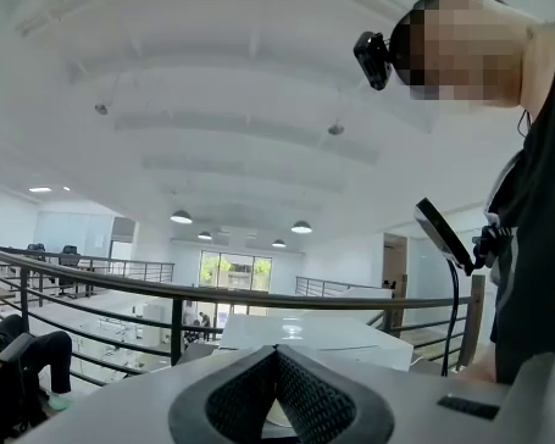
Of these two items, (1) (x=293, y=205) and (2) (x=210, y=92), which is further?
(1) (x=293, y=205)

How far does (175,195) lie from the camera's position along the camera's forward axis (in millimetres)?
5431

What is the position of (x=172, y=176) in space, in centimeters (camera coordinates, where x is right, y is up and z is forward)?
(-277.2, 128.4, 458.6)

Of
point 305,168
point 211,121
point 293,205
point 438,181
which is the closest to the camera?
point 438,181

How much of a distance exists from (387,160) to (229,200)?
440.3 centimetres

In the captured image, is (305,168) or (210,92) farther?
(305,168)

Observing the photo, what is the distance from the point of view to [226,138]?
3624 mm

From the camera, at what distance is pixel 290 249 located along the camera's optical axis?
7.053m

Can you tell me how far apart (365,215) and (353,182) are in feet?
3.293

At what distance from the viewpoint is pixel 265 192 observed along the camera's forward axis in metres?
5.300

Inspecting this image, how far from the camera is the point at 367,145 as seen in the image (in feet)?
11.238

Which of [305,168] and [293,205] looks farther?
[293,205]

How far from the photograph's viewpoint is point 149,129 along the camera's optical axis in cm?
325.3

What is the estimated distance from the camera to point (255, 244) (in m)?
6.859

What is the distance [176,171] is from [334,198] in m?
4.378

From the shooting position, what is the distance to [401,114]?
97.19 inches

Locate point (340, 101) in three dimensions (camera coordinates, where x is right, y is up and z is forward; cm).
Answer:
(95.2, 186.2, 258.4)

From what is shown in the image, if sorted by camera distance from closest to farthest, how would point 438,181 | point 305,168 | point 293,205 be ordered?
point 438,181
point 305,168
point 293,205

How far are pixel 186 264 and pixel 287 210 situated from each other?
4.021 m

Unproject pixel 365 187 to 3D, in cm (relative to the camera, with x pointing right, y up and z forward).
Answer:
(210.0, 87.7, 426.1)

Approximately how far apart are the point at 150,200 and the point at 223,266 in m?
3.272

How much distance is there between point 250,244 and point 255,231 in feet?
1.765

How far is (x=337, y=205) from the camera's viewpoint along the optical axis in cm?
536.7
